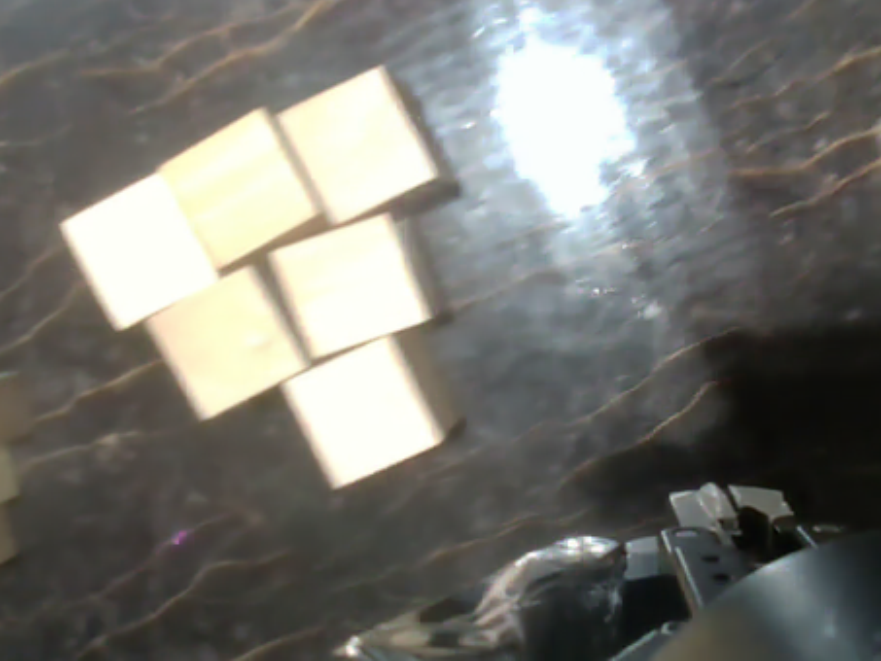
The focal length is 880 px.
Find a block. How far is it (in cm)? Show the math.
Position in the image: (135, 243)
Edge pixels: (109, 196), (167, 306)
Apparent span = sqrt((167 - 109)**2 + (306 - 196)**2) = 124 px
Actual span ~ 5.0 cm
Distance from the camera = focal length * actual span / apparent span = 880 * 5.0 / 124 = 35.5 cm
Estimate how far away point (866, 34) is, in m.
0.39
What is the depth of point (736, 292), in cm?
40.2
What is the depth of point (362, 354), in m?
0.36
